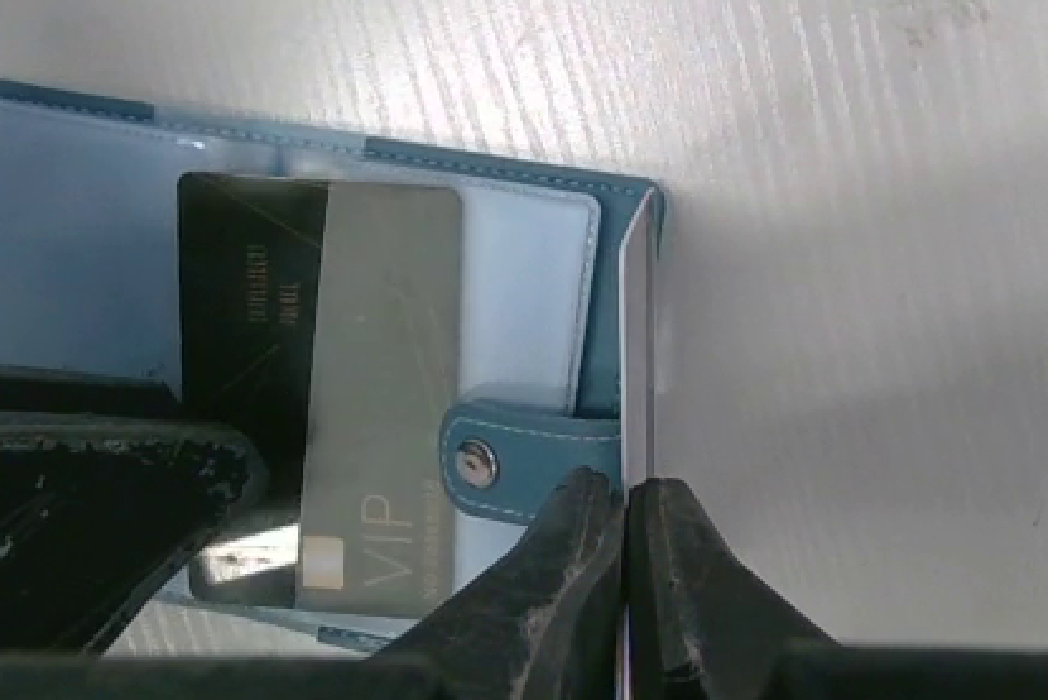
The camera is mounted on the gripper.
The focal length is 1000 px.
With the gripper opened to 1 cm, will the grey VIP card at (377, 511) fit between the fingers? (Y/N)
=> N
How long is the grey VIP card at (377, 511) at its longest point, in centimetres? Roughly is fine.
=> approximately 8 cm
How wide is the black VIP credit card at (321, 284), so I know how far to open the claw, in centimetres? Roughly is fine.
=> approximately 5 cm
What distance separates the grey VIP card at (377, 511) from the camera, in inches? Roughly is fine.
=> approximately 8 in
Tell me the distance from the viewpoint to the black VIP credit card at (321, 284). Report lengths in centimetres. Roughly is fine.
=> approximately 19 cm
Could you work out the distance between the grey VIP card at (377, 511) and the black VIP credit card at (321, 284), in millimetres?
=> approximately 46 mm
